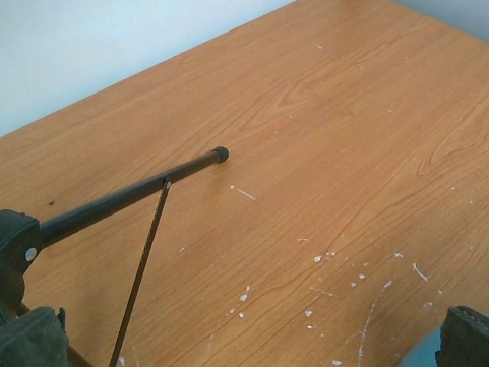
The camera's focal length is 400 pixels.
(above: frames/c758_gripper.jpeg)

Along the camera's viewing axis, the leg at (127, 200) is 27.0 centimeters out.
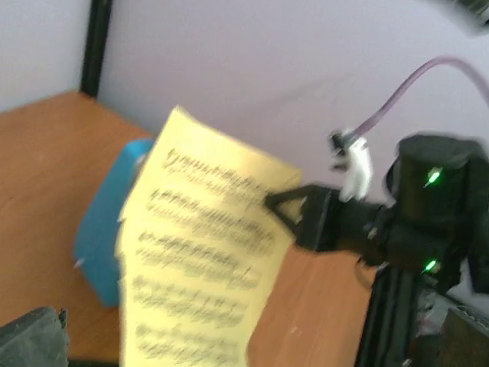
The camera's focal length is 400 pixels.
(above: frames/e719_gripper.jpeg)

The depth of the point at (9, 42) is 64.1 centimeters.
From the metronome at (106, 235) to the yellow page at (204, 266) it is 12.5 centimeters.
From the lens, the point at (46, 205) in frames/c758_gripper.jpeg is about 43.0 centimeters away.
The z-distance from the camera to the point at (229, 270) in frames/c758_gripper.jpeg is 37.9 centimeters.
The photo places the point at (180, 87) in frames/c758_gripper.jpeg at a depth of 55.6 centimeters.
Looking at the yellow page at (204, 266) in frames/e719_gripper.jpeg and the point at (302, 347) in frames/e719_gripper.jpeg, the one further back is the point at (302, 347) in frames/e719_gripper.jpeg.
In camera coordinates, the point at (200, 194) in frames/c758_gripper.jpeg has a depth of 43.7 centimeters.
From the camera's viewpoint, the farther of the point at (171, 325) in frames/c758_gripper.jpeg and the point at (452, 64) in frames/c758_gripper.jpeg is the point at (452, 64) in frames/c758_gripper.jpeg.
